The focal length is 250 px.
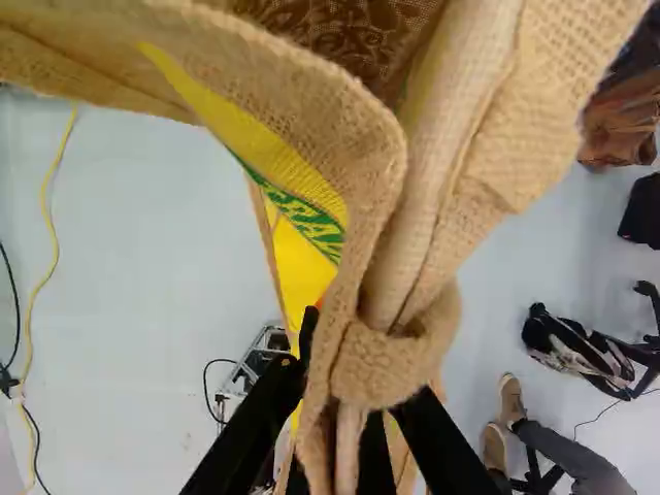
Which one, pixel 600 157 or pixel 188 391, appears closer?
pixel 600 157

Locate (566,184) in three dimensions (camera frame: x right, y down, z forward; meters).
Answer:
(1.101, -0.362, 1.170)

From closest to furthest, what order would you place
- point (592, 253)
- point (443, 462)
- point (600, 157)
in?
point (443, 462) < point (600, 157) < point (592, 253)

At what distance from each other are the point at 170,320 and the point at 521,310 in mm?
1785

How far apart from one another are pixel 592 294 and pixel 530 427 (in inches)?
29.77

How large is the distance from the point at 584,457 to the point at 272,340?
4.114ft

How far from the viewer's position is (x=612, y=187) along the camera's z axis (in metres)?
1.184

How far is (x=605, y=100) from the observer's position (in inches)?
40.41

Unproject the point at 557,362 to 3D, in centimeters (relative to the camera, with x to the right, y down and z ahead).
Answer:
(101.1, 48.2, 112.2)

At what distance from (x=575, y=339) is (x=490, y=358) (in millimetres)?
376

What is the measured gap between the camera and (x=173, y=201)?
3.763 ft

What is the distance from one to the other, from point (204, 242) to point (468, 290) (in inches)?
51.74

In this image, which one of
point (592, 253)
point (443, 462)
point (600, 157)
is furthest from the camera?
point (592, 253)

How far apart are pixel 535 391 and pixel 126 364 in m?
2.185

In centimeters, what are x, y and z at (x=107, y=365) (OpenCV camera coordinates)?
(-120.2, 55.5, 124.5)

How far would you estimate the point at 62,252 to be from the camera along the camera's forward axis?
1164 mm

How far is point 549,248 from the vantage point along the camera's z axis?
121.9 cm

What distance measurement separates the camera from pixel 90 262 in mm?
1176

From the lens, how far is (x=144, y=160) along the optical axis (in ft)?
3.660

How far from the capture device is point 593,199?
1.190 metres

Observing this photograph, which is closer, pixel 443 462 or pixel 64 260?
pixel 443 462

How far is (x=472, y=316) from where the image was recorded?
125.7 centimetres
